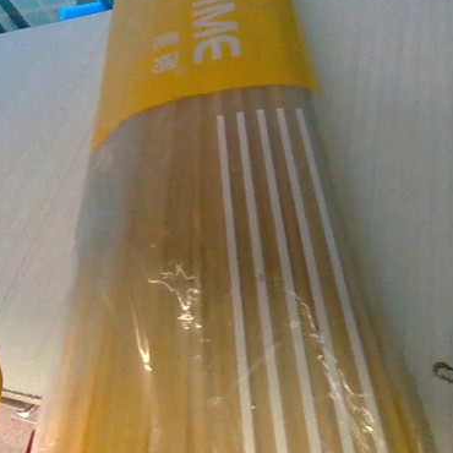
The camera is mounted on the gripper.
Tool tip moves 7.1 cm along its heading. Still short of the yellow pasta pack at (227,252) afterwards? Reply YES or NO.

NO

Please report the left/right offset of the yellow pasta pack at (227,252) from the gripper.

left by 0.2 cm

